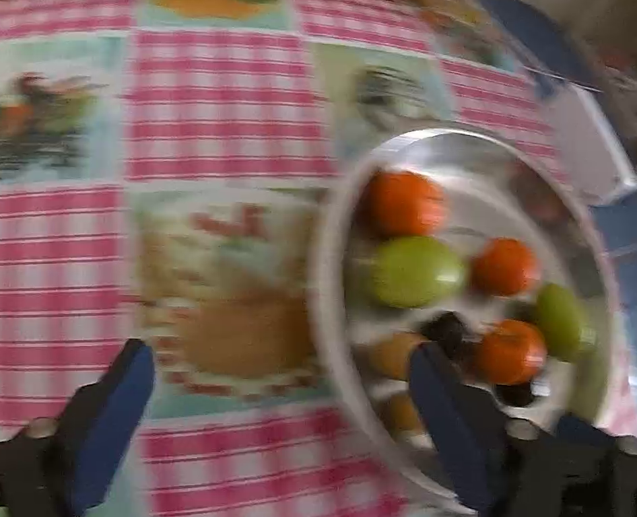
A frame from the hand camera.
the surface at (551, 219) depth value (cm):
27
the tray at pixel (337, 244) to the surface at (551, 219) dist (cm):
18
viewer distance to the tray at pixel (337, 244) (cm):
19
